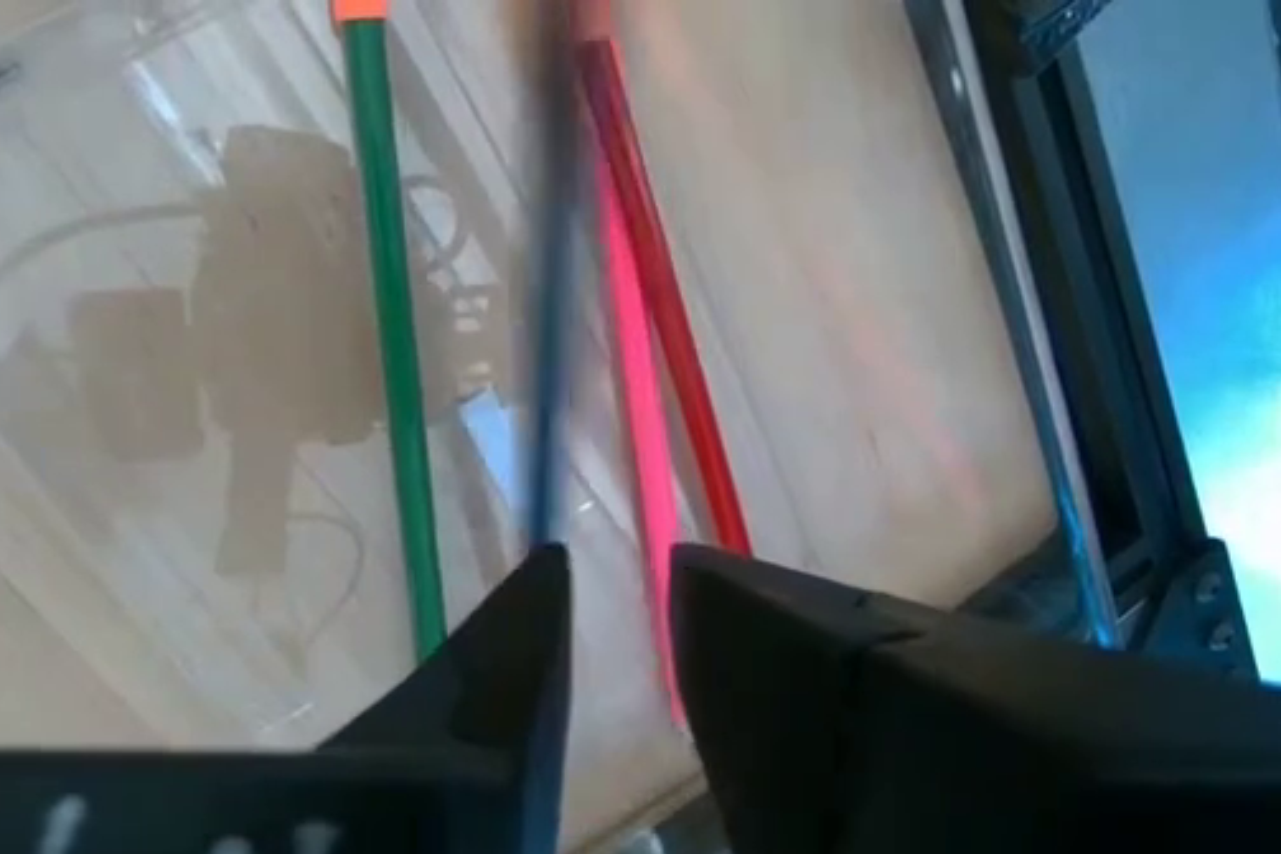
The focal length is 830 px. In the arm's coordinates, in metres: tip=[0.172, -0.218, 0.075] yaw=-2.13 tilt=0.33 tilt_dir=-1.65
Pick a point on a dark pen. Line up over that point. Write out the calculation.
Dark pen: at (552, 334)
Spot straight below the gripper: (457, 452)
Gap right in the image: about 0.023 m
Gap up in the image: about 0.027 m
Image right, in the arm's axes = (cos(yaw), sin(yaw)) = (cos(-2.13), sin(-2.13)) = (-0.531, -0.848)
Image up, in the arm's axes = (-sin(yaw), cos(yaw)) = (0.848, -0.531)
Move = gap right * image right + gap up * image up = 0.023 * (-0.531, -0.848) + 0.027 * (0.848, -0.531) = (0.011, -0.034) m
Goal = tip + move = (0.172, -0.218) + (0.011, -0.034) = (0.183, -0.252) m
Distance to move = sqrt(0.011^2 + (-0.034)^2) = 0.036 m
Already lined up (within 0.02 m)? 0.036 >= 0.02, so no
